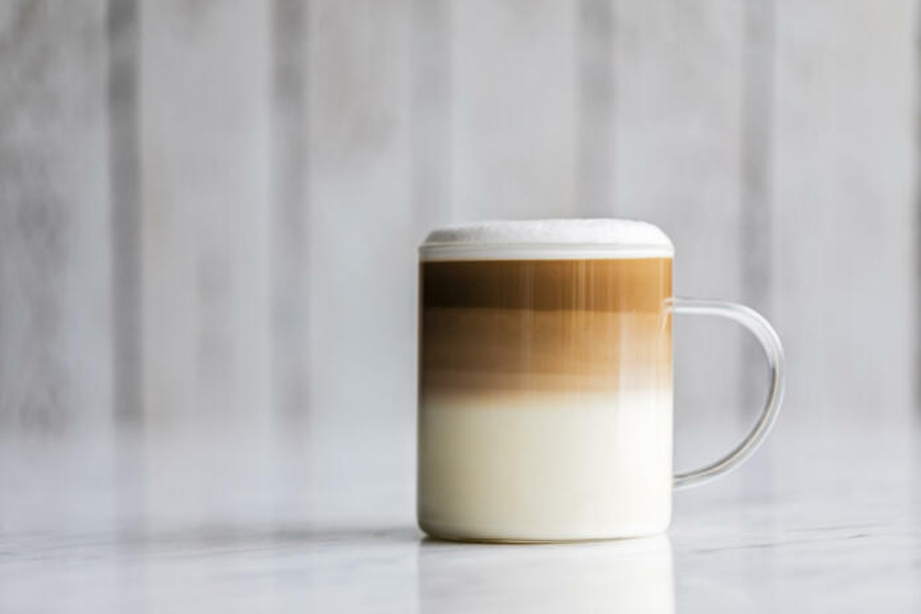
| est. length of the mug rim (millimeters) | 81 |
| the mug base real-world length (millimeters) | 78 |
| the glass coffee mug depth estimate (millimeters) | 599 |
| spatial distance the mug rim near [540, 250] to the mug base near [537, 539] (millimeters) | 91 |
